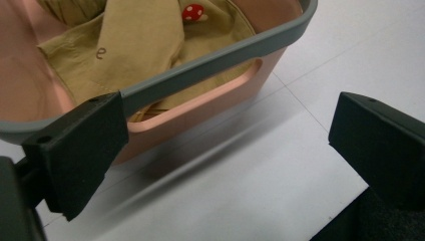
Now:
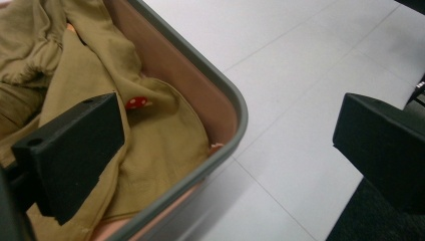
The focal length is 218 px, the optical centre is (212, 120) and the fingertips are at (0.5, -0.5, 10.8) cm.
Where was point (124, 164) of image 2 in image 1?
[176, 64]
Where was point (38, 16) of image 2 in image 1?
out of view
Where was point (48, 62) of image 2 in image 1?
out of view
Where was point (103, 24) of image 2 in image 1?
out of view
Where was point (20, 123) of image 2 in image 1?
[88, 16]
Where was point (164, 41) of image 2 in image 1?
out of view
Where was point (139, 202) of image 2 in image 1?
[186, 99]
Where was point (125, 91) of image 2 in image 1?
out of view
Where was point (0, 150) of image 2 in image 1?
[71, 37]
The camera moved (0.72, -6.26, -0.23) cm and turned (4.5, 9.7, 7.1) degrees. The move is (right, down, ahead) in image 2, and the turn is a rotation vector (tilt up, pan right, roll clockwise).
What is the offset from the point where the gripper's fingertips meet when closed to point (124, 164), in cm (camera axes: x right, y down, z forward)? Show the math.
In image 1: (176, 64)
Lens distortion: small
Corrected for the turn = (176, 64) rotated by (-4.5, -9.7, -7.1) degrees = (132, 87)
Disparity in y = 87 − 164 = -77 px
Pixels from centre = 87 − 120 = -33 px
Depth = (focal length × move down − pixels from centre × move ahead) ÷ disparity = (218 × (-6.26) − (-33) × (-0.23)) ÷ (-77) = (-1364.68 − 7.59) ÷ (-77) = -1372.27 ÷ (-77) = 17.8 cm
Right of the camera = (x − centre x) × depth ÷ focal length = (124 − 212) × 17.8 ÷ 218 = -7.2 cm
Down from the camera = (y − centre y) × depth ÷ focal length = (164 − 120) × 17.8 ÷ 218 = 3.6 cm
From the fingertips = (right, down, depth) − fingertips = (-7.2, 3.6, 17.8) − (0.5, -0.5, 10.8) = (-7.7, 4.1, 7.0) cm
Between the fingers? no
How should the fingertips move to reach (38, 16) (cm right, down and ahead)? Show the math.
In image 1: out of view, so can't triangulate
Depth by eye ≈ 19.2 cm
Right of the camera ≈ -15.5 cm
Down from the camera ≈ -9.2 cm
From the fingertips = (right, down, depth) − fingertips = (-15.5, -9.2, 19.2) − (0.5, -0.5, 10.8) = (-16.0, -8.7, 8.4) cm
Between the fingers? no
